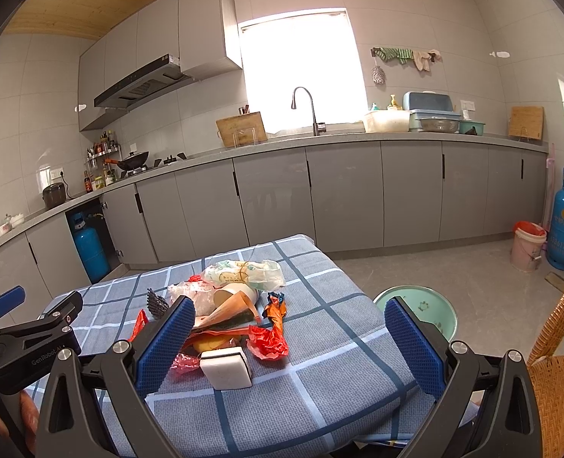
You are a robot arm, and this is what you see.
> In terms of distance to the camera, which is greater: pixel (370, 282) or pixel (341, 64)?
pixel (341, 64)
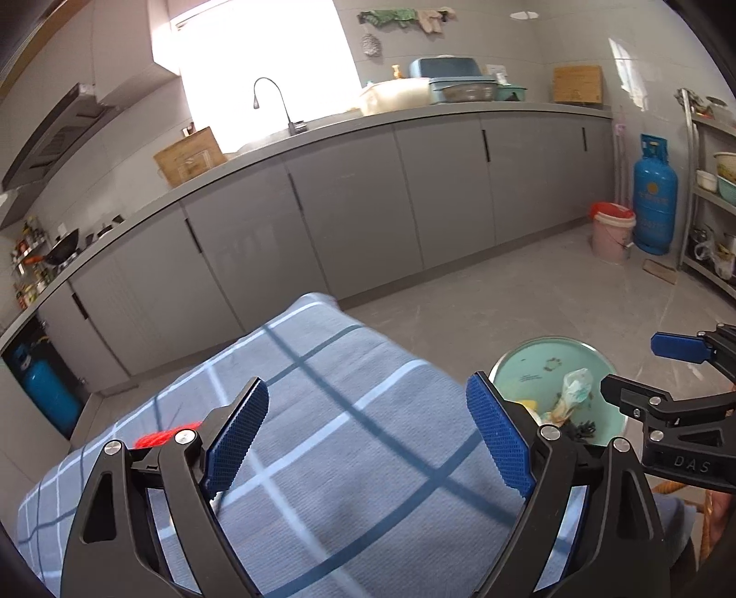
> In terms of distance to the camera, which is greater: pixel (354, 139) or pixel (320, 118)?
pixel (320, 118)
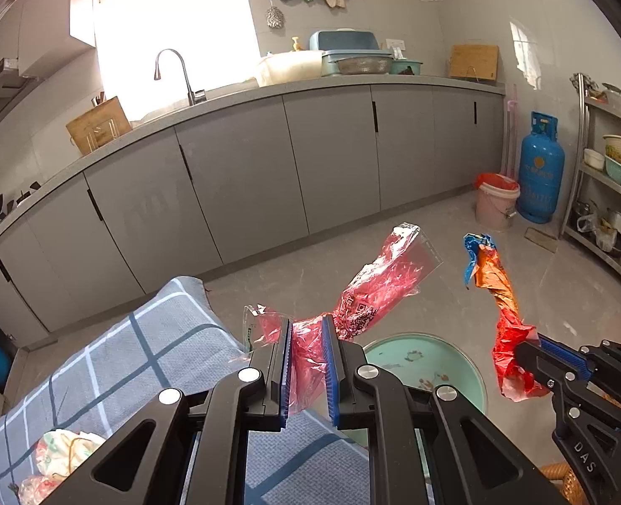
> In terms of distance to the camera, which is greater: pixel (223, 145) or pixel (354, 129)?
pixel (354, 129)
